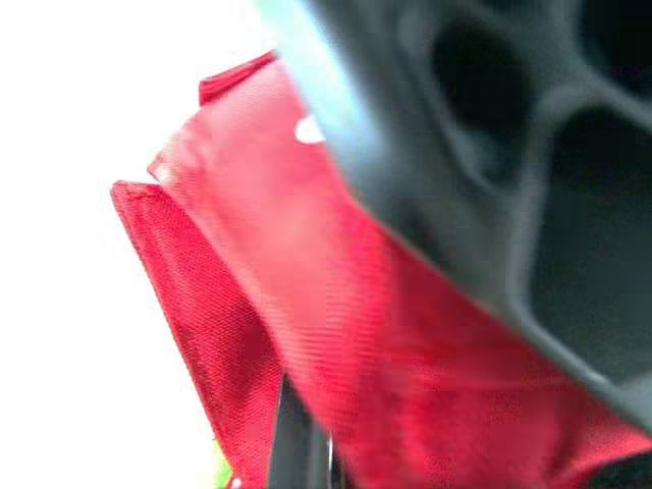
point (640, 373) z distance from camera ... 66mm
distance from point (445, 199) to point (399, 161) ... 12mm
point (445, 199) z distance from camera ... 83mm
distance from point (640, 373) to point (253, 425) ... 73mm
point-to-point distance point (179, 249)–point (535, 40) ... 86mm
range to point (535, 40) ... 82mm
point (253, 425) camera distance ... 83mm
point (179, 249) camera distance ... 82mm
